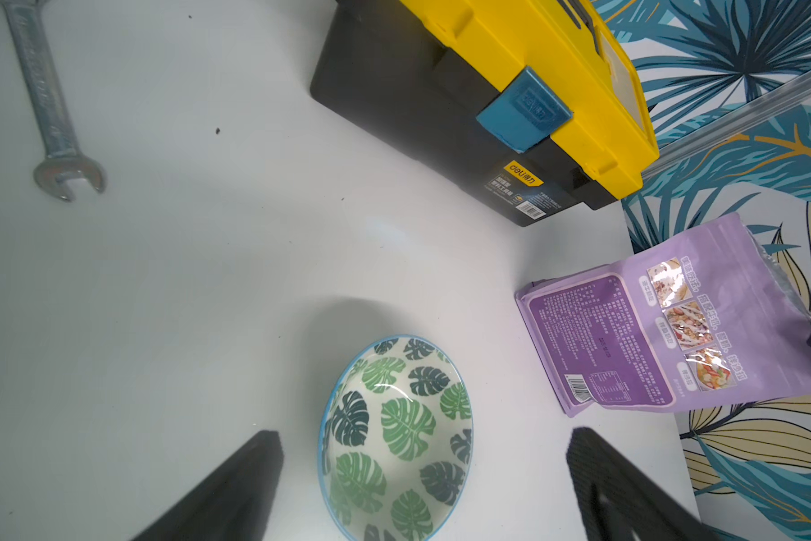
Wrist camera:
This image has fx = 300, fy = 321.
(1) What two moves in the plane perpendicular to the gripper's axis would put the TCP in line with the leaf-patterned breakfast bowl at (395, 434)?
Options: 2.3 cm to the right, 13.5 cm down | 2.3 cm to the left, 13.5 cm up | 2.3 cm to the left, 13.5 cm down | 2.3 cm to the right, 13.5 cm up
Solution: 2.3 cm to the left, 13.5 cm down
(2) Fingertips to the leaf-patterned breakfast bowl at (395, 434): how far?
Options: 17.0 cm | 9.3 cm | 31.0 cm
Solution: 17.0 cm
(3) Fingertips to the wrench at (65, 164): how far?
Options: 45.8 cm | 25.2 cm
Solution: 25.2 cm
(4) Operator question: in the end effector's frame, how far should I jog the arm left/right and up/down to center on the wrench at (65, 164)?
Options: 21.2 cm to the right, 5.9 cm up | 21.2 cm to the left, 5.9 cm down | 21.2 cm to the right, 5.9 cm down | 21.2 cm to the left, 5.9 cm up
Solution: 21.2 cm to the left, 5.9 cm up
